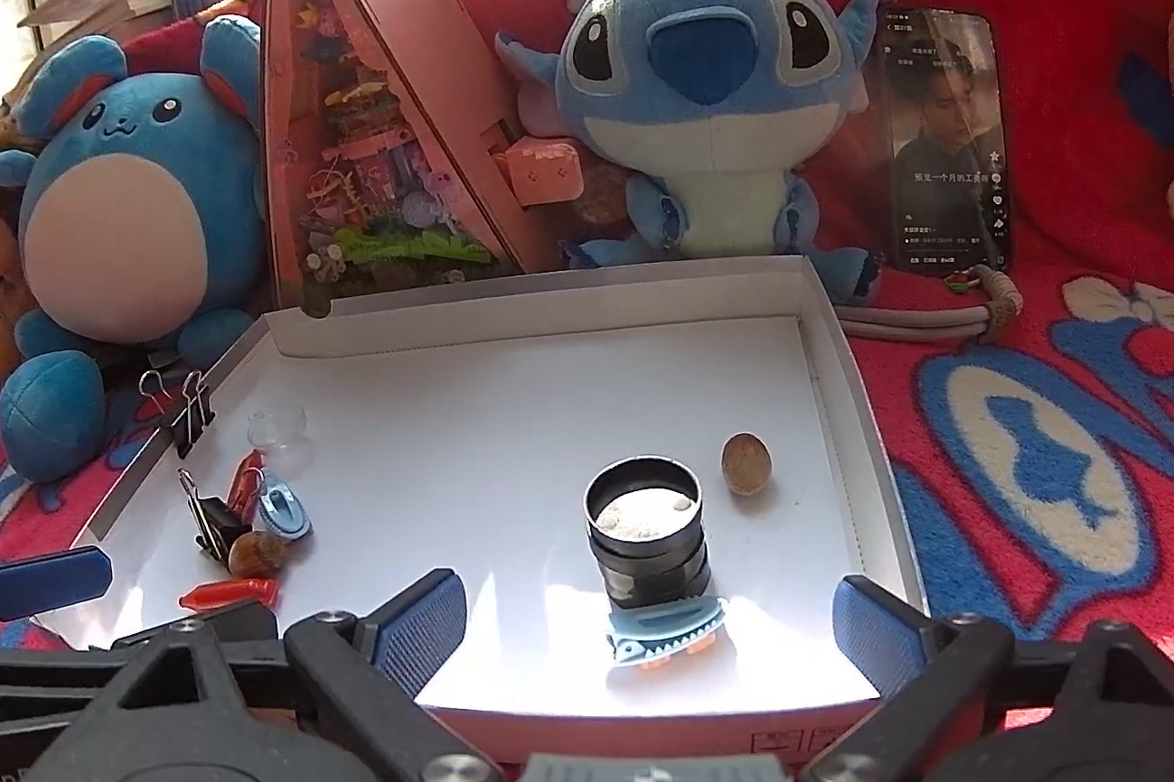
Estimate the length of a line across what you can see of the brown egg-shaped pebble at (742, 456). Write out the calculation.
True size ≈ 2.2 cm
Edges: (734, 435), (757, 493)
Size in the image = sqrt((757 - 734)^2 + (493 - 435)^2) = 62 px
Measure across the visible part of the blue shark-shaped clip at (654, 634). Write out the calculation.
True size ≈ 3.3 cm
Edges: (608, 642), (724, 622)
Size in the image = sqrt((724 - 608)^2 + (642 - 622)^2) = 118 px
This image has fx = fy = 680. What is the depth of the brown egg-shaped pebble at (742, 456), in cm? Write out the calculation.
Depth = focal length * true size / size in the image = 680 * 2.2 / 62 = 24.1 cm
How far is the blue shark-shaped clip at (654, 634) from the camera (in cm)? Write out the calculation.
Depth = focal length * true size / size in the image = 680 * 3.3 / 118 = 19.0 cm
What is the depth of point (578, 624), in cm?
19.8
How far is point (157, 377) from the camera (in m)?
0.36
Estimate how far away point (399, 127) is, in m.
0.31
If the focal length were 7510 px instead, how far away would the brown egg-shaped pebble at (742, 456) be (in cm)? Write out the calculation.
Depth = focal length * true size / size in the image = 7510 * 2.2 / 62 = 266.5 cm
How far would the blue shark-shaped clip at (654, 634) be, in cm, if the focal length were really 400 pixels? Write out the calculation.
Depth = focal length * true size / size in the image = 400 * 3.3 / 118 = 11.2 cm
